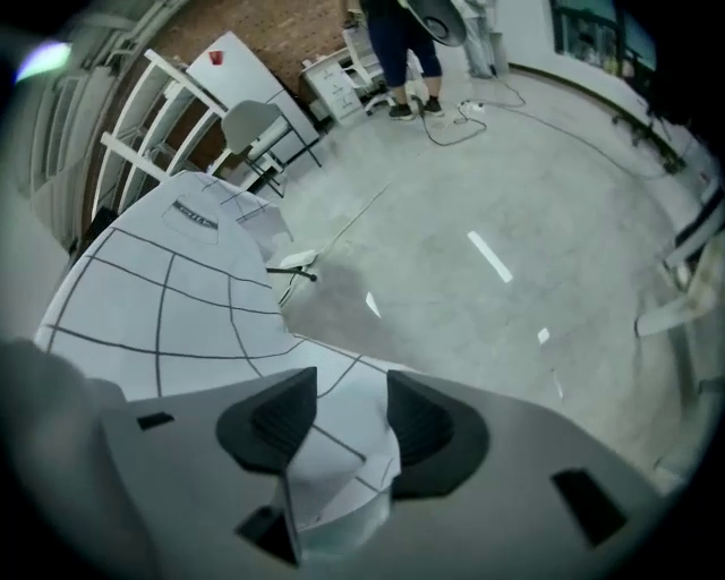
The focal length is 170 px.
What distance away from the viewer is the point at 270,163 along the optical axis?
1.542m

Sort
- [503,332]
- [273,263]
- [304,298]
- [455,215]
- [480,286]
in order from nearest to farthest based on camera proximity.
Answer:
[503,332]
[480,286]
[455,215]
[304,298]
[273,263]

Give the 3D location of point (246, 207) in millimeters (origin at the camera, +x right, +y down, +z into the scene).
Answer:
(-313, -236, 423)

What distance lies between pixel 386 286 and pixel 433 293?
0.172 m

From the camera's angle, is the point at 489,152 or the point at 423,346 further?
the point at 489,152

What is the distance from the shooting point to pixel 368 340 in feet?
1.946

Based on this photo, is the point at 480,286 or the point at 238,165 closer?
the point at 480,286

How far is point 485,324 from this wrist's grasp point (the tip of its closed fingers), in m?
0.533

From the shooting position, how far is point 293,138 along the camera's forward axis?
1.446 meters

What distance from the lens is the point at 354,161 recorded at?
105.3 cm

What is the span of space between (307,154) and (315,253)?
1.439 metres

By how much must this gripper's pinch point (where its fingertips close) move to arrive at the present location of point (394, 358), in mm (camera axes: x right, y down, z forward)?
(142, 178, 426)

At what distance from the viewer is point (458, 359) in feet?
1.465

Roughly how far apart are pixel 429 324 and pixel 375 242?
0.407 metres

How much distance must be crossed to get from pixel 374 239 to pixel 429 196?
0.330 m

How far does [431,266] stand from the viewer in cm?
58.4

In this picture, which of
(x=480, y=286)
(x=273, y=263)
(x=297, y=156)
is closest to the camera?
(x=480, y=286)

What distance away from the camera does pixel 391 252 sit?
0.677 metres

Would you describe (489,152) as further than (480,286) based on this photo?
Yes

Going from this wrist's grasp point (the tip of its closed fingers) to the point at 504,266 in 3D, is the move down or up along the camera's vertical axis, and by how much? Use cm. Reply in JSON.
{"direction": "up", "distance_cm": 12.7}

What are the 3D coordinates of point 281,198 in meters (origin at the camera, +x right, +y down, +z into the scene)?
(-0.636, -0.794, 1.339)

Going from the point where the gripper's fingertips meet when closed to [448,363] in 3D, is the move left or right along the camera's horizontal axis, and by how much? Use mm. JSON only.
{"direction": "right", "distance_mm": 293}

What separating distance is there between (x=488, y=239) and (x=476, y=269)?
5.27 inches

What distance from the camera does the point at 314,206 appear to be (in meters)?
1.046

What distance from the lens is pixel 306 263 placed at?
32.83 inches

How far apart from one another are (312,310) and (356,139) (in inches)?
56.76

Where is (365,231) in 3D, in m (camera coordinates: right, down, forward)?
(0.054, -0.268, 0.775)
